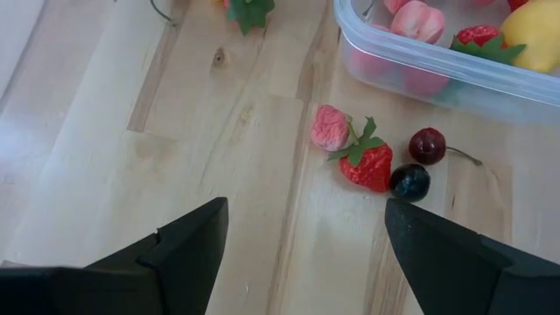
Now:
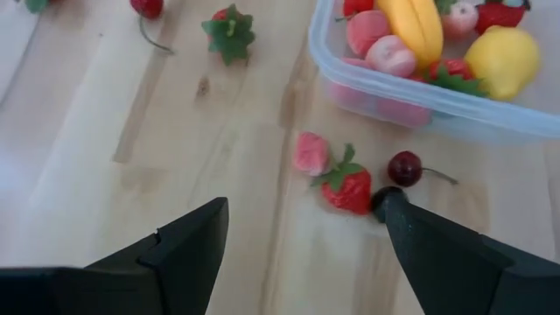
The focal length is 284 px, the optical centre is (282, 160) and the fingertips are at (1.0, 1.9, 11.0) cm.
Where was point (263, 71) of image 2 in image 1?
[282, 40]
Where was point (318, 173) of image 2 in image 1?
[335, 148]
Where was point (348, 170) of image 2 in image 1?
[368, 145]
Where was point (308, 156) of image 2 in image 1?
[326, 130]
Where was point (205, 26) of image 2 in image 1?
out of view
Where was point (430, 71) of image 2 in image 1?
[460, 38]
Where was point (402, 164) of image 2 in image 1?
[425, 142]
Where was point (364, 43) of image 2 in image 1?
[394, 3]
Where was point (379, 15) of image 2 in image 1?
out of view
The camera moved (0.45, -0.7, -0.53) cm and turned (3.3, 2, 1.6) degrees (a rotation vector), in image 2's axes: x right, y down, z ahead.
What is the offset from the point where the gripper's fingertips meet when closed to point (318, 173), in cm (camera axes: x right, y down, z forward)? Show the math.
In image 1: (335, 148)
Lens distortion: small
Without the rotation = (335, 148) rotated by (-3.3, -2, -1.6) degrees = (325, 163)
Shift in y = 163 - 173 = -10 px
Pixels from centre = 163 - 160 = 3 px
Depth = (focal length * move down - pixels from centre * move ahead) / shift = (284 * (-0.7) - 3 * (-0.53)) / (-10) = (-198.8 - (-1.59)) / (-10) = -197.21 / (-10) = 19.7 cm
Right of the camera = (x - centre x) * depth / focal length = (318 - 282) * 19.7 / 284 = 2.5 cm
Down from the camera = (y - centre y) * depth / focal length = (173 - 160) * 19.7 / 284 = 0.9 cm
From the fingertips = (right, down, depth) - fingertips = (2.5, 0.9, 19.7) - (1.0, 1.9, 11.0) = (1.5, -1.0, 8.7) cm
Is that point where the fingertips would close? no
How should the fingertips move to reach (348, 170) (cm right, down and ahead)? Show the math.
In image 1: (368, 145)
Lens distortion: small
Without the rotation = (368, 145) rotated by (-3.3, -2, -1.6) degrees = (357, 159)
Shift in y = 159 - 170 = -11 px
Pixels from centre = 159 - 160 = -1 px
Depth = (focal length * move down - pixels from centre * move ahead) / shift = (284 * (-0.7) - (-1) * (-0.53)) / (-11) = (-198.8 - 0.53) / (-11) = -199.33 / (-11) = 18.1 cm
Right of the camera = (x - centre x) * depth / focal length = (348 - 282) * 18.1 / 284 = 4.2 cm
Down from the camera = (y - centre y) * depth / focal length = (170 - 160) * 18.1 / 284 = 0.6 cm
From the fingertips = (right, down, depth) - fingertips = (4.2, 0.6, 18.1) - (1.0, 1.9, 11.0) = (3.2, -1.3, 7.1) cm
Is that point where the fingertips would close? no
